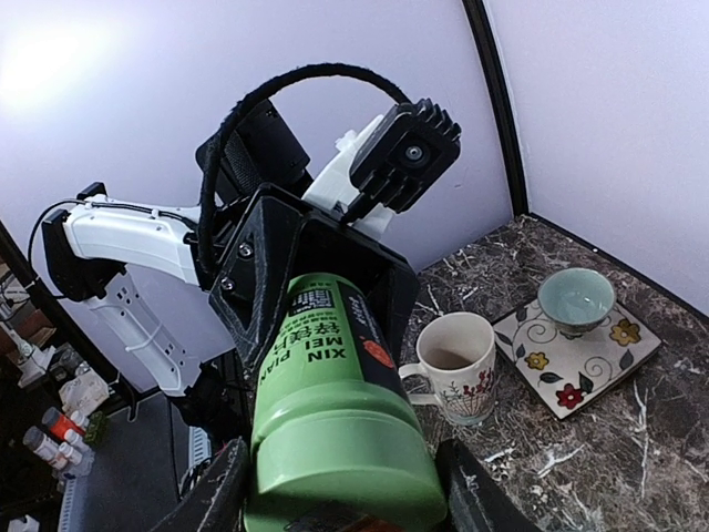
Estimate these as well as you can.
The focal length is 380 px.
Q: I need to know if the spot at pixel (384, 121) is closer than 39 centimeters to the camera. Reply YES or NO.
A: YES
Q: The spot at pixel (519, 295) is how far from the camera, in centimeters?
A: ~62 centimeters
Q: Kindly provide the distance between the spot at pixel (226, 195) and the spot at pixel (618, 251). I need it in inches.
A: ~27 inches
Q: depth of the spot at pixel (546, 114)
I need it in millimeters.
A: ~616 millimeters
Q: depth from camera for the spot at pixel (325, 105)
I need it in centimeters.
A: ~63 centimeters
